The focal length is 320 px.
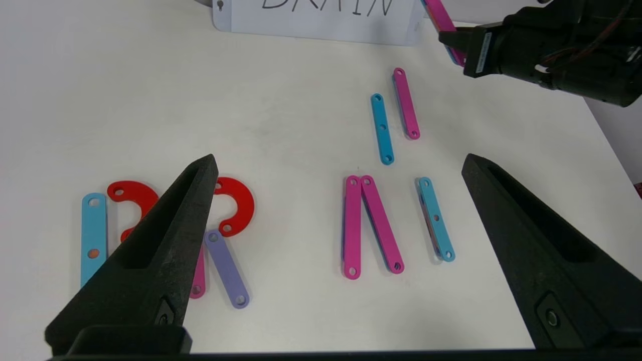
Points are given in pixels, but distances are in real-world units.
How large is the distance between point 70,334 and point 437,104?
0.558 m

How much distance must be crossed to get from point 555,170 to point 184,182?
2.154 feet

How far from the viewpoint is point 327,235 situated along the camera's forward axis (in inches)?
15.34

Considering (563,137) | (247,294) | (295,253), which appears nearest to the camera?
(247,294)

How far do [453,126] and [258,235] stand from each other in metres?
0.365

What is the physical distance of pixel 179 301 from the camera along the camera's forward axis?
3.26 inches

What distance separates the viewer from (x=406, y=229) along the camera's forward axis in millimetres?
427

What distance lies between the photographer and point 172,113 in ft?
1.266

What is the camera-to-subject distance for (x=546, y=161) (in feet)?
1.865

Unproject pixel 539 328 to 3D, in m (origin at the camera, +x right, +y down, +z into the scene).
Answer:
(0.057, 0.039, 0.082)

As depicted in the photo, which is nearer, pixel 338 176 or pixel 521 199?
pixel 521 199

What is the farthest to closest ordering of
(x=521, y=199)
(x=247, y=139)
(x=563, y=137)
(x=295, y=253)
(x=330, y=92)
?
(x=563, y=137) → (x=330, y=92) → (x=247, y=139) → (x=295, y=253) → (x=521, y=199)

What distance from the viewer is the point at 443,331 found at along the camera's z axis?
389 millimetres

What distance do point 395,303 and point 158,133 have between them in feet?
1.124

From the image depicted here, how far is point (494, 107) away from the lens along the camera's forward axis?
0.582m

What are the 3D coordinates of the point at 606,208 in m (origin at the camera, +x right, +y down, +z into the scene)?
(0.515, 0.054, 0.572)

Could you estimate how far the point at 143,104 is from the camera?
379mm

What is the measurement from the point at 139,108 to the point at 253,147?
0.452ft

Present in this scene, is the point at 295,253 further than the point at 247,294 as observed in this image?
Yes

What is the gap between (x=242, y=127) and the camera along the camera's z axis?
16.10 inches

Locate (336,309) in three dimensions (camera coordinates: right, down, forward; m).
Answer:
(0.021, 0.147, 0.360)

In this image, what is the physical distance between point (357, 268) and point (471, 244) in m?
0.185
